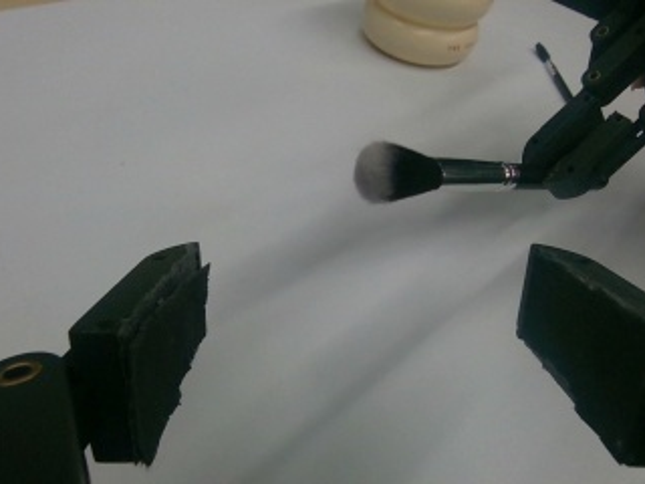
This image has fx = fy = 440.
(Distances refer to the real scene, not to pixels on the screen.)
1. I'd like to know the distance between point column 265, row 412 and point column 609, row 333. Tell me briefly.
About 13.2 cm.
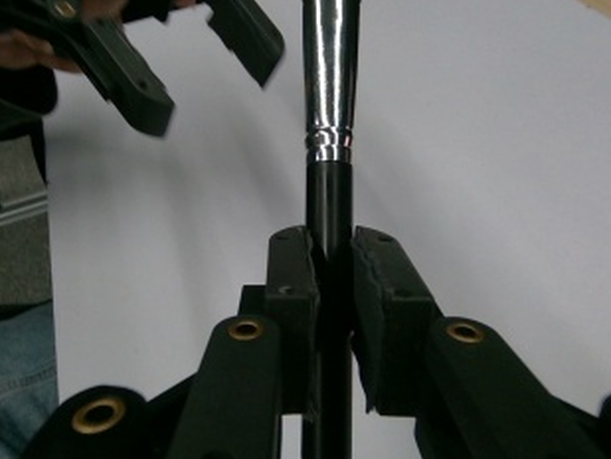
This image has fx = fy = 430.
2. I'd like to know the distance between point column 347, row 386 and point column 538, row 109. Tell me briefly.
About 32.1 cm.
